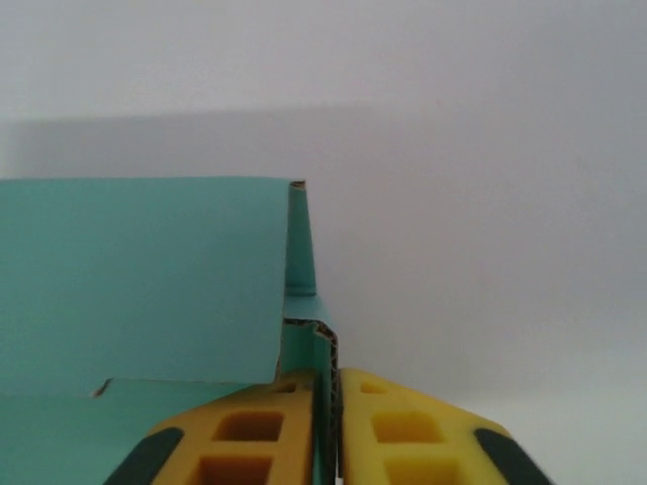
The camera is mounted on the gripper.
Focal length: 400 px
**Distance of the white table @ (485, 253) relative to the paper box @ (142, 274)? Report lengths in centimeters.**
10.2 cm

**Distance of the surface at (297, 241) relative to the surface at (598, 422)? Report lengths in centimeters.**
11.1 cm

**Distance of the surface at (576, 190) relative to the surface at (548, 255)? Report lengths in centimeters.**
2.5 cm

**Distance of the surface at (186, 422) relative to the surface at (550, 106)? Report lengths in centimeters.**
14.5 cm

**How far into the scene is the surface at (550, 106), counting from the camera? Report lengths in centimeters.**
13.5 cm

